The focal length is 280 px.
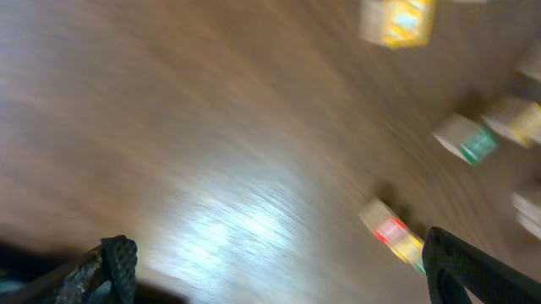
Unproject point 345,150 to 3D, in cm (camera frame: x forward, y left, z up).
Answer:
(27.2, -7.3, 0.2)

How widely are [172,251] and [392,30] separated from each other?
0.29 m

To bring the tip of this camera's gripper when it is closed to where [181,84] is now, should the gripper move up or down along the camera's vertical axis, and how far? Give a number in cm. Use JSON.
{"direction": "up", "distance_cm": 8.5}

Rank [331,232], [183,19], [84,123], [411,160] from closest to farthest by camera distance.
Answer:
[183,19] → [84,123] → [411,160] → [331,232]

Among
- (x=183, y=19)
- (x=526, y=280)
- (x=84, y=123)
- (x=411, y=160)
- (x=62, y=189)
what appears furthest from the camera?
(x=411, y=160)

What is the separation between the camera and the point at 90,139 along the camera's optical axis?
0.706 ft

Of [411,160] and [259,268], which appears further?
[259,268]

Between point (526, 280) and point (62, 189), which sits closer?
point (526, 280)

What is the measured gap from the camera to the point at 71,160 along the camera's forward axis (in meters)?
0.22

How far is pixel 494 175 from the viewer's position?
1.109ft

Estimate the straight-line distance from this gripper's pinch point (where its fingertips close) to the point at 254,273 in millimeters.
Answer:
265

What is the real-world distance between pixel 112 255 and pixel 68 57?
17.0 cm

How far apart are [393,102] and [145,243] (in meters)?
0.28

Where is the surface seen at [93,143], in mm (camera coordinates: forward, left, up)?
(217, 142, 8)

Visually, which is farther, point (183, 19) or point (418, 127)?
point (418, 127)

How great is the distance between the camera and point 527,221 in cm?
38.3

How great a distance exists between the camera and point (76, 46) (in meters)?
0.18

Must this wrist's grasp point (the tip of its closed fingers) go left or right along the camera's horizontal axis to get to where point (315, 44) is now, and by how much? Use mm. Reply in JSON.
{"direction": "right", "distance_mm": 36}

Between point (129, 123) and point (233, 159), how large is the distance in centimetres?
9.0

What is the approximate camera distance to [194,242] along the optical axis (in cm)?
29.1

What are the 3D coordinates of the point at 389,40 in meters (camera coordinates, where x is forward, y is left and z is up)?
(0.195, -0.084, 0.080)

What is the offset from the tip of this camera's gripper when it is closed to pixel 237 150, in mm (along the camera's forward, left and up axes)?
(152, 30, 35)

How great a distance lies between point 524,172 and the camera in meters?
0.35

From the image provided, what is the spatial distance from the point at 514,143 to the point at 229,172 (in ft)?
1.09

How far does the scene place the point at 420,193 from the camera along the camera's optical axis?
0.33m

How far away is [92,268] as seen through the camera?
0.07 meters

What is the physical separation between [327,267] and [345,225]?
72 mm
